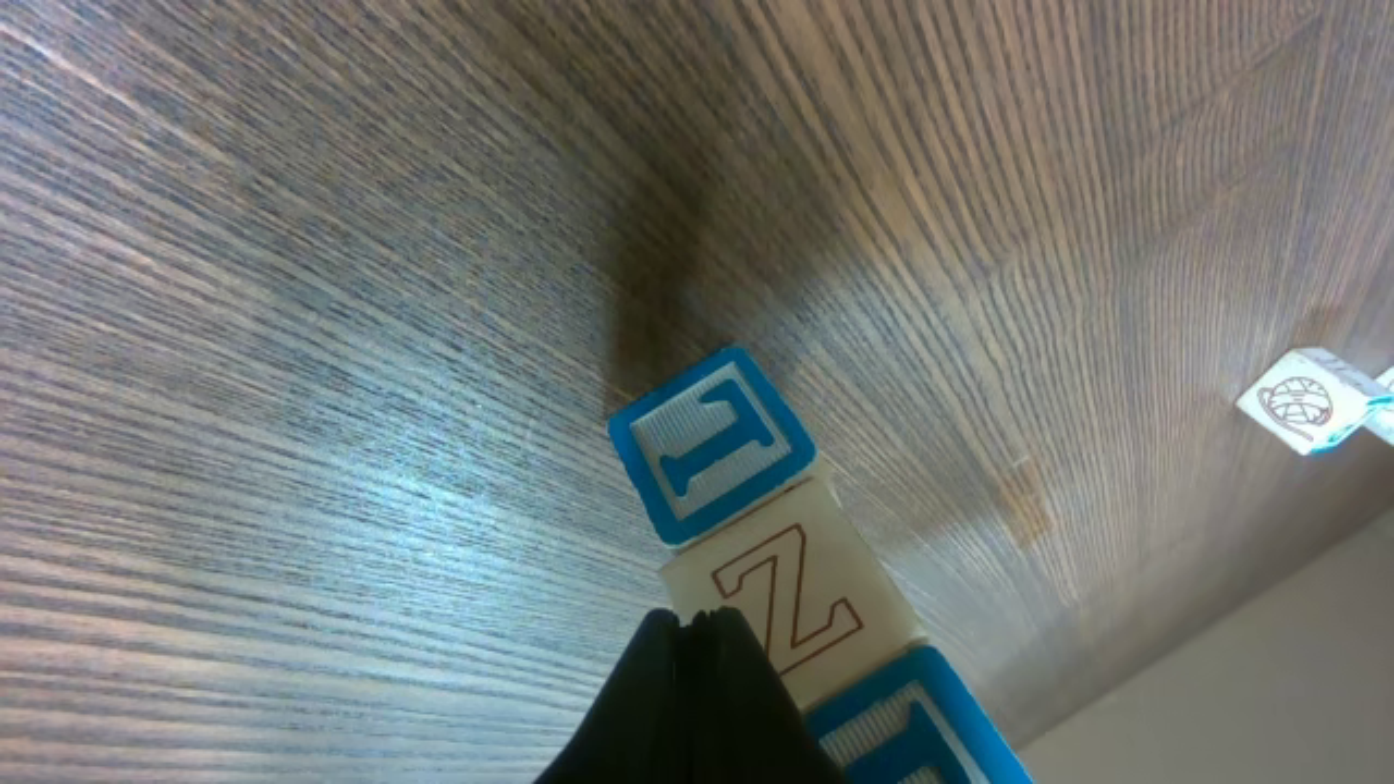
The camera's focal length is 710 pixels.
Operator: Width of the blue-framed cube @ [713, 445] please.
Robot: 2.9 cm
Operator: Which has the lower depth value, the wooden letter cube @ [787, 567] or the white cube @ [1314, 399]?
Robot: the wooden letter cube
Operator: How far does the blue-framed cube @ [713, 445] lie from the point of view of this shot?
Robot: 11.8 cm
